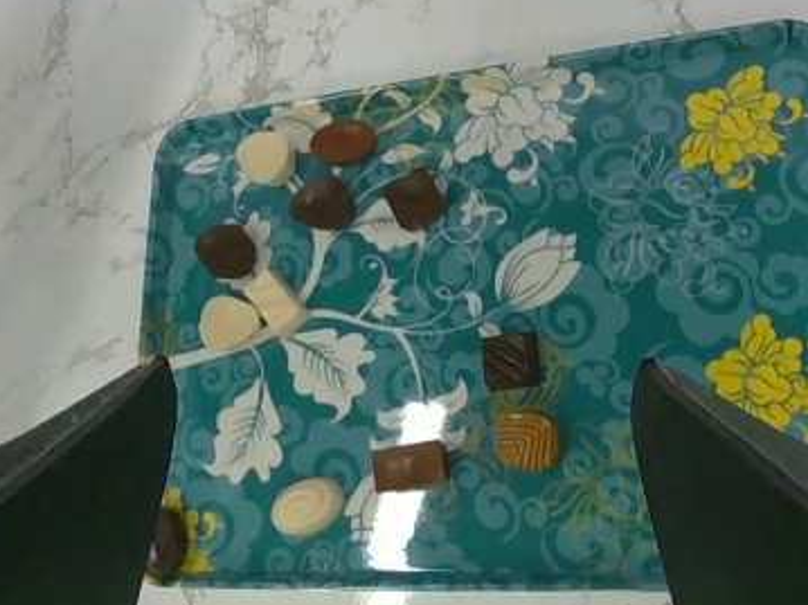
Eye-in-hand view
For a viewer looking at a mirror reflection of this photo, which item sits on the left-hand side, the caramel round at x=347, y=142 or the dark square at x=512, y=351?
the dark square
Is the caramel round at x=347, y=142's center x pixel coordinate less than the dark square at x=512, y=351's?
yes
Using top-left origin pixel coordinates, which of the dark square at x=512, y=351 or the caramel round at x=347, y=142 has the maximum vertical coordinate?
the dark square
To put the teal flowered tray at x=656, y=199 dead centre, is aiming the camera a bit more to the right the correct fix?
yes
